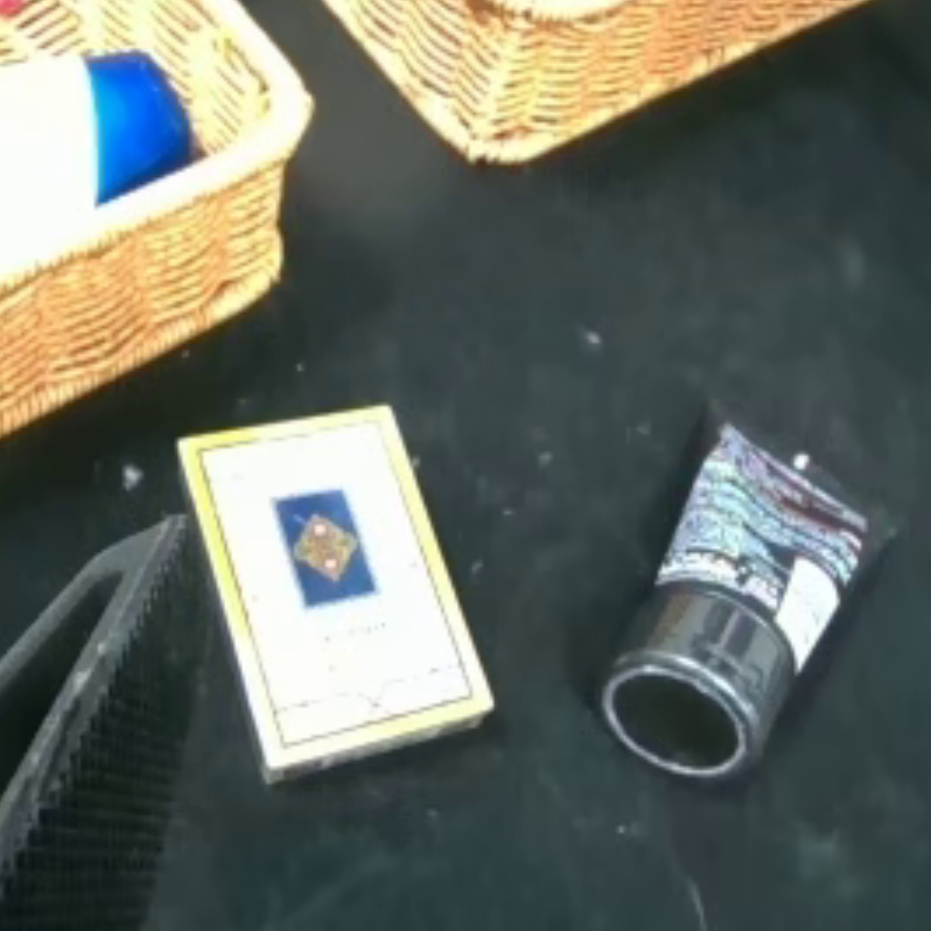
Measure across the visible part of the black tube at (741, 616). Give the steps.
Real size: about 4.6 cm
Endpoints: (660, 577), (812, 650)
Apparent size = sqrt((812 - 660)^2 + (650 - 577)^2) = 169 px
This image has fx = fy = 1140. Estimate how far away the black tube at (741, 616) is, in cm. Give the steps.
Depth = focal length * real size / apparent size = 1140 * 4.6 / 169 = 31.0 cm
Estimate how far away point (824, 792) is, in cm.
33.3
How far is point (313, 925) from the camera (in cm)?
28.1
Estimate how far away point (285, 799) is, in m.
0.29
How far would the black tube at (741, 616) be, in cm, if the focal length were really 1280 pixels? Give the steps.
Depth = focal length * real size / apparent size = 1280 * 4.6 / 169 = 34.8 cm
